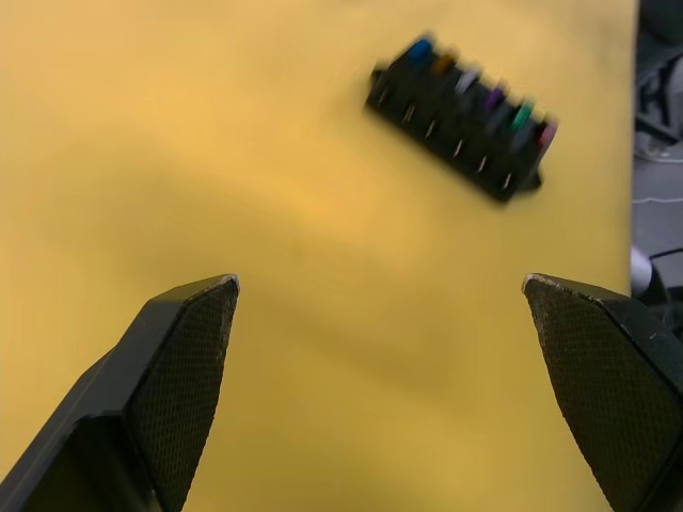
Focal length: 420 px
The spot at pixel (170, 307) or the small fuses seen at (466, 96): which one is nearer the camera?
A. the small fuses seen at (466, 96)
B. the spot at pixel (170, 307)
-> B.
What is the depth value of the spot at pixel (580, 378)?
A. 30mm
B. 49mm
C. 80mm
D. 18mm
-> C.
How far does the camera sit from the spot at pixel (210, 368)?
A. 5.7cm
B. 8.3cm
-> B.
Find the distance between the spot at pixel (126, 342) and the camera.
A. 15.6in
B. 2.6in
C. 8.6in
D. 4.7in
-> B.
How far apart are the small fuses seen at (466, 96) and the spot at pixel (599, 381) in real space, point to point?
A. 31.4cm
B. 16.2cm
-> B.
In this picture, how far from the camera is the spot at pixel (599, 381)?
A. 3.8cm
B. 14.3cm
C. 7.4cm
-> C.
